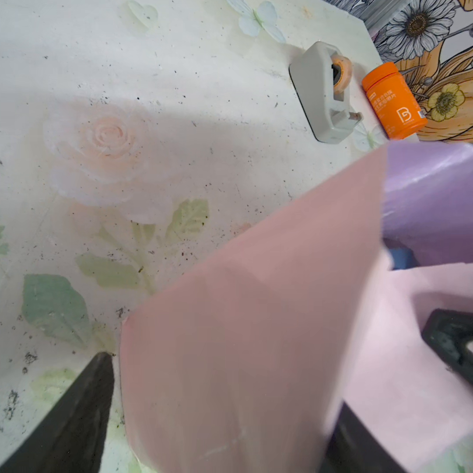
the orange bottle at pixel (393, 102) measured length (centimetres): 11.3
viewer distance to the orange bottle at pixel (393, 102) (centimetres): 46.0
